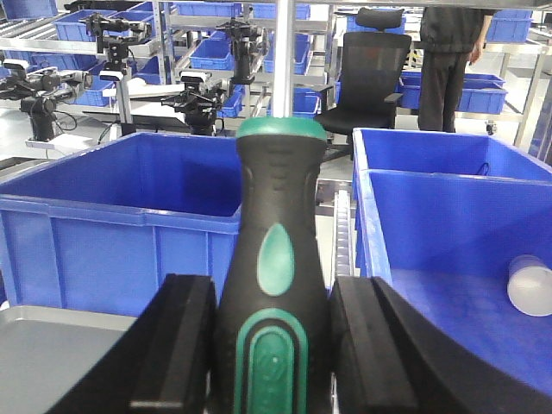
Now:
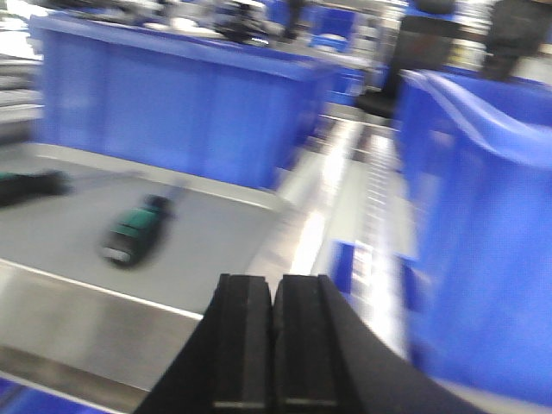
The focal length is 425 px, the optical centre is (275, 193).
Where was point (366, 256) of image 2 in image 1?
hidden
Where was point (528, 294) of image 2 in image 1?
out of view
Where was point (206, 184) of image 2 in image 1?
hidden
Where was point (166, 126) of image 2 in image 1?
[121, 276]
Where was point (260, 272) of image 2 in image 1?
out of view
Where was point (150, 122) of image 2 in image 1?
[105, 274]
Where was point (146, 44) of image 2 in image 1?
[90, 215]
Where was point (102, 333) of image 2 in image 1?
out of view
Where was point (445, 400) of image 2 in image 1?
on the gripper
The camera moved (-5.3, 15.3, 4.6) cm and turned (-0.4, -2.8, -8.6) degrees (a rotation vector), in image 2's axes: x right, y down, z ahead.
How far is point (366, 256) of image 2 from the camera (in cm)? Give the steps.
Match in image 1: hidden, so can't triangulate
Depth by eye ≈ 43.7 cm
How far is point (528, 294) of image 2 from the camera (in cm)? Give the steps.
Match in image 1: out of view, so can't triangulate
Depth by eye ≈ 23.5 cm
